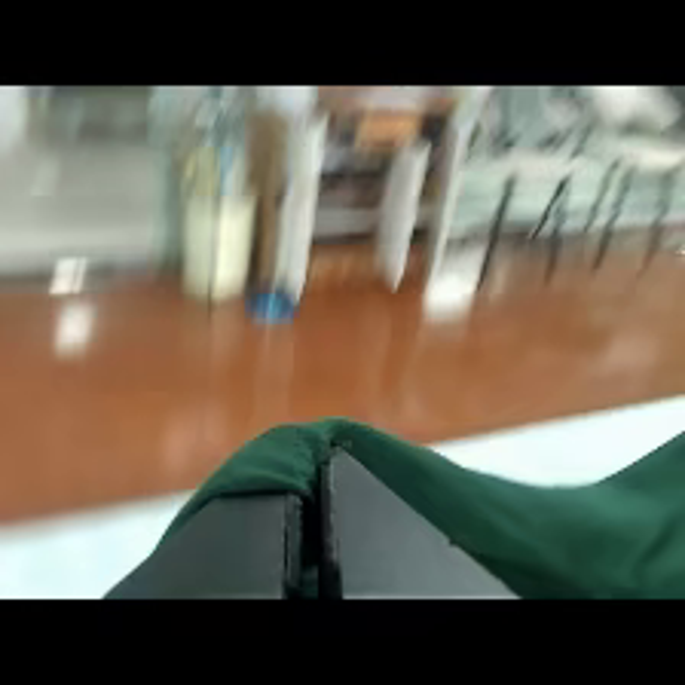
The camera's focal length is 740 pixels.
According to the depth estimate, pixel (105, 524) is 36.7 in from the camera.
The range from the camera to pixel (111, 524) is 36.7 in.
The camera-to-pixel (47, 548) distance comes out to 34.9 in.
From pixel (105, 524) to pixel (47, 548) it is 3.0 in.
